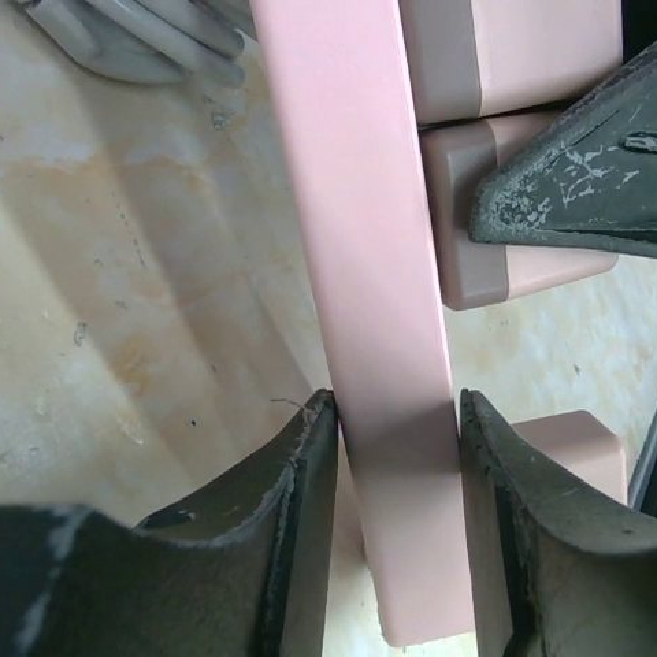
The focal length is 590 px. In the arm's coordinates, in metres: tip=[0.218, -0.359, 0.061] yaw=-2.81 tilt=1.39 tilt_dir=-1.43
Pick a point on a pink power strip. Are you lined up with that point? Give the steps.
Pink power strip: at (371, 247)
Where the gripper would land if lowered vertically: (283, 439)
Error right in the picture: about -0.033 m, ignoring height (the point only appears right of the landing spot because of the viewpoint)
Error up in the picture: about 0.021 m
Picture right, in the arm's axes = (cos(yaw), sin(yaw)) = (cos(-2.81), sin(-2.81)) = (-0.946, -0.326)
Picture up, in the arm's axes = (-sin(yaw), cos(yaw)) = (0.326, -0.946)
Move = error right * picture right + error up * picture up = -0.033 * (-0.946, -0.326) + 0.021 * (0.326, -0.946) = (0.038, -0.009) m
Goal = tip + move = (0.218, -0.359) + (0.038, -0.009) = (0.256, -0.368) m
Distance to move = sqrt(0.038^2 + (-0.009)^2) = 0.039 m
Lined up (within 0.02 m)? 0.039 >= 0.02, so no
